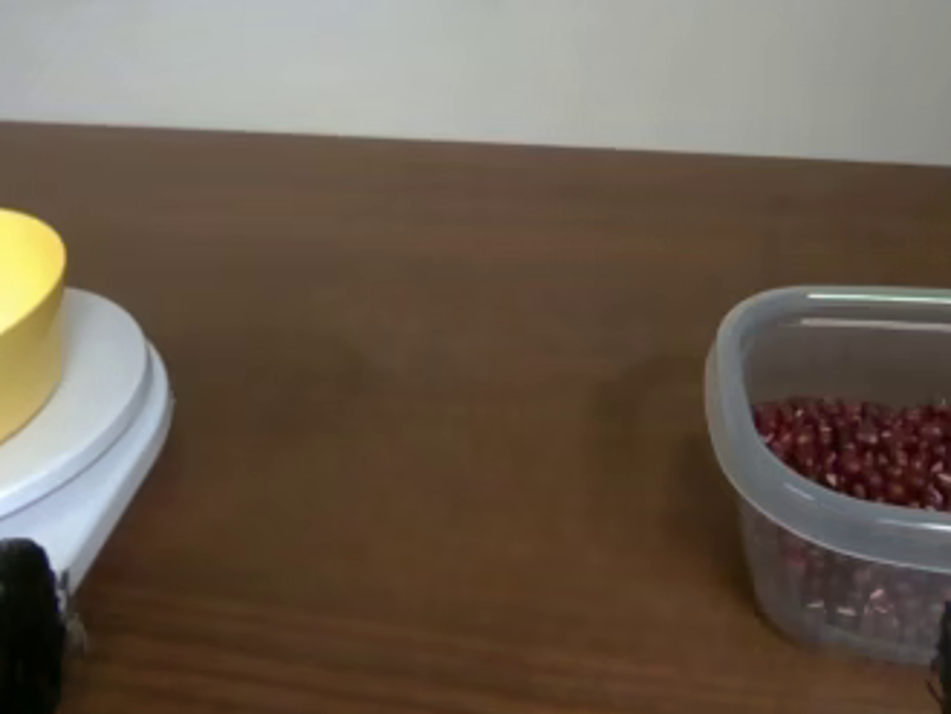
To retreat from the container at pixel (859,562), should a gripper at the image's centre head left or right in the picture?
Left.

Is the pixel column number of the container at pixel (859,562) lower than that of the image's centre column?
No.

